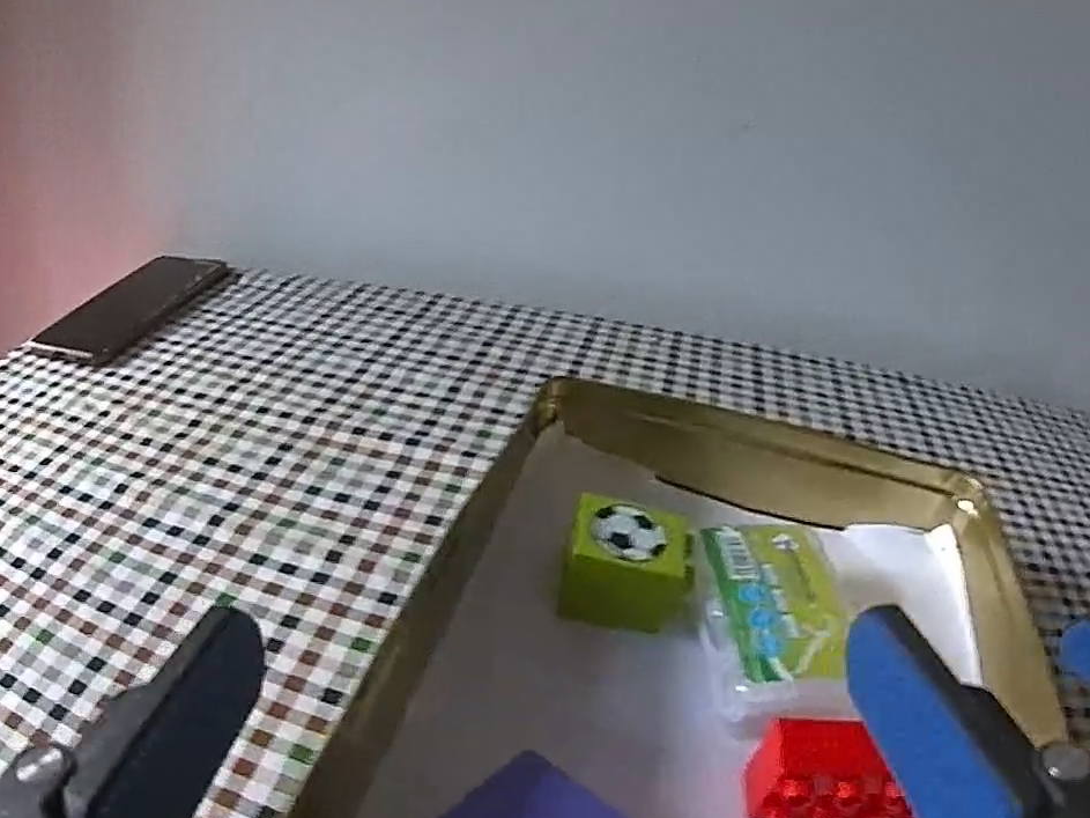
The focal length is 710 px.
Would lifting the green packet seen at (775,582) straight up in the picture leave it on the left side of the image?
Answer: no
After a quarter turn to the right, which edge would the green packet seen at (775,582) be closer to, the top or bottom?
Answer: bottom
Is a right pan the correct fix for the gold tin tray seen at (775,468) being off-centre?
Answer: yes
